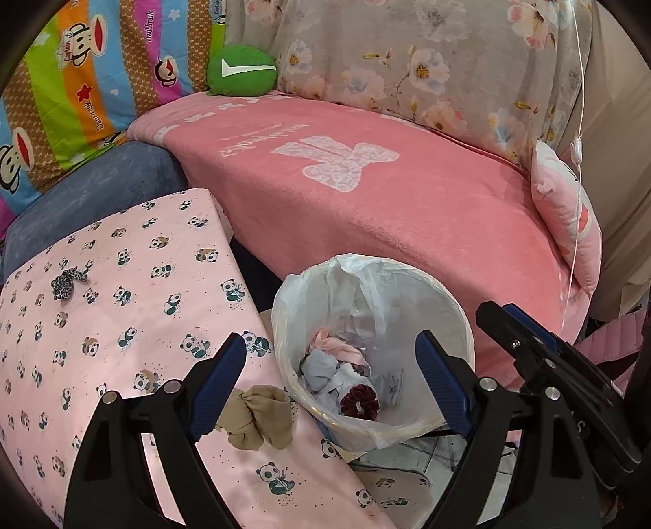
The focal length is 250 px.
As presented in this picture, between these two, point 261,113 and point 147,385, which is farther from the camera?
point 261,113

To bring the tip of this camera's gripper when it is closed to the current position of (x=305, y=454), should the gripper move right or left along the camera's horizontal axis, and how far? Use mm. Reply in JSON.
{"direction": "left", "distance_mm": 24}

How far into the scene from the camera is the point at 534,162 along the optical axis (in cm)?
49.9

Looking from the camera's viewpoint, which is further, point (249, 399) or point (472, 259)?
point (472, 259)

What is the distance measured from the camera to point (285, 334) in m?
0.254

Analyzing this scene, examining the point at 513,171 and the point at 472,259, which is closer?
the point at 472,259

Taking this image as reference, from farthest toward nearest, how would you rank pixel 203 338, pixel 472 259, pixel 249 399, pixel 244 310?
1. pixel 472 259
2. pixel 244 310
3. pixel 203 338
4. pixel 249 399

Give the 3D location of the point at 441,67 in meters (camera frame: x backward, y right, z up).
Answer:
(-0.587, 0.375, 0.676)

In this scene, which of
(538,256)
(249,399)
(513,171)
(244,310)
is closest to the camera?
(249,399)

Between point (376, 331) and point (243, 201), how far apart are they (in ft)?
1.229

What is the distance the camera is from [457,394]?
2.88 inches

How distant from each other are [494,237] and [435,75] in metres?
0.652

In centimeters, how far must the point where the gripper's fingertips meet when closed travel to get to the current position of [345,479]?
17.0

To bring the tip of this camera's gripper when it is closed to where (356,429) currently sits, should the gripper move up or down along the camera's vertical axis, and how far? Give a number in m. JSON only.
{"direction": "down", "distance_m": 0.114}

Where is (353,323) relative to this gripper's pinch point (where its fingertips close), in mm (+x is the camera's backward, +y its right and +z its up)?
(-308, 39, -67)

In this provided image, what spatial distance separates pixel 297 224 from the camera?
0.443m

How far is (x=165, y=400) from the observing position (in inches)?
2.49

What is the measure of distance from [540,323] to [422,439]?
2.573 ft

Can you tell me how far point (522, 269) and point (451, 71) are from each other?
2.309 feet

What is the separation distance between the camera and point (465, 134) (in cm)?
72.3

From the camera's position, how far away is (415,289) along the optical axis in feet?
1.177

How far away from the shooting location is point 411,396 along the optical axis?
0.355 metres

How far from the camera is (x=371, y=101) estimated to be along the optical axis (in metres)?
0.839

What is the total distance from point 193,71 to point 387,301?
124.2 centimetres

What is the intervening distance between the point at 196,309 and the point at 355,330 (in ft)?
0.952

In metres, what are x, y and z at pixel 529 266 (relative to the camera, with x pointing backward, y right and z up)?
(-0.357, 0.366, 0.000)

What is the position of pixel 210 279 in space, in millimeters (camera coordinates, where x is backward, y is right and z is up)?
(-305, -160, -17)
